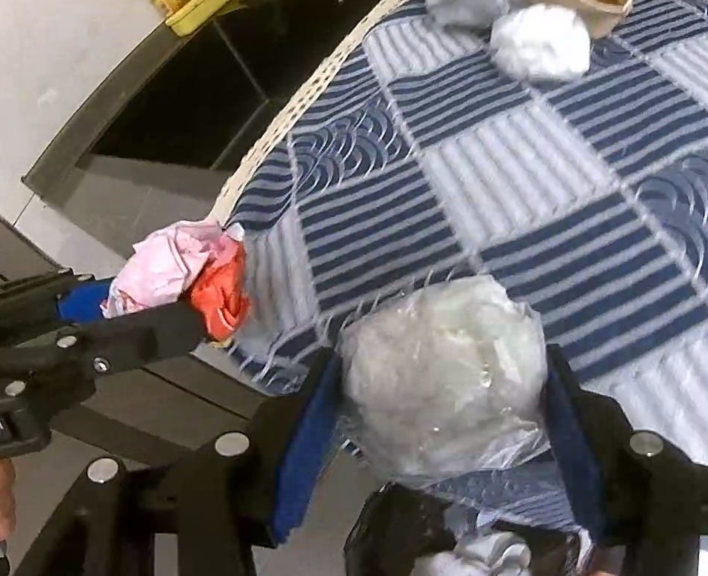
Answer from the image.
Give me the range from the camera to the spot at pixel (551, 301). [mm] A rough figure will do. about 160 millimetres
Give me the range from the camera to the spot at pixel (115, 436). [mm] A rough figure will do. about 808 millimetres
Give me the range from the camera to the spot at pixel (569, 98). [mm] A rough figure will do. about 207 millimetres
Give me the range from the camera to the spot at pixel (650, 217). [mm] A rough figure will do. about 156 millimetres
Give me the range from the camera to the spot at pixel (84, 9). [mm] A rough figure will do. about 526 millimetres
